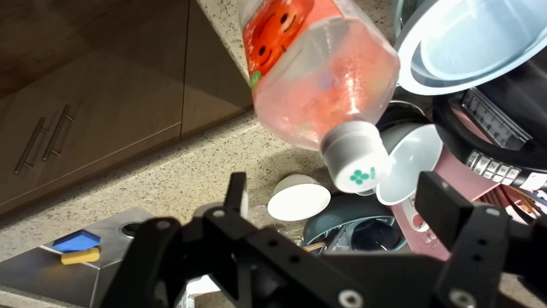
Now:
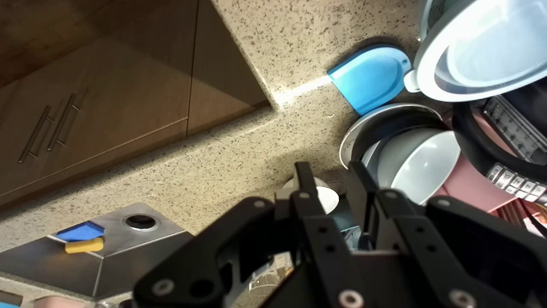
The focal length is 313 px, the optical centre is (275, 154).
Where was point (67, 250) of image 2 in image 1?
[63, 261]
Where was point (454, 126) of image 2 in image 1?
[434, 119]
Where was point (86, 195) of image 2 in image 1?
[83, 201]
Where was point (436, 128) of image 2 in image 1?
[418, 122]
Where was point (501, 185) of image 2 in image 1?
[479, 171]
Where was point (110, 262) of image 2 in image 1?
[106, 272]
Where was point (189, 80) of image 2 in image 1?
[181, 87]
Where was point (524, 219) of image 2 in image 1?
[507, 207]
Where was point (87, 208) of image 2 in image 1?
[84, 214]
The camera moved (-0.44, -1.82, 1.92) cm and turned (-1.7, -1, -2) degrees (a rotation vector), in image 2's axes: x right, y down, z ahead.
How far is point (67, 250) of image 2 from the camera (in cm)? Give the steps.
In image 1: (63, 261)
Lens distortion: small
With the camera's turn undone = (63, 261) rotated by (1.7, 1, 2) degrees = (69, 242)
Parallax in y = 242 - 250 = -8 px, too small to triangulate
Depth ≈ 99.5 cm
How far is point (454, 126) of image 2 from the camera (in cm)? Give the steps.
In image 1: (434, 119)
Lens distortion: small
With the camera's turn undone = (434, 119) rotated by (1.7, 1, 2) degrees = (443, 115)
Parallax in x = 443 - 454 = -11 px
Pixels from centre = 443 - 275 = 168 px
Depth = (focal length × move right - pixels from centre × move ahead) / parallax = (313 × (-0.44) - 168 × 1.92) / (-11) = (-137.72 - 322.56) / (-11) = -460.28 / (-11) = 41.8 cm
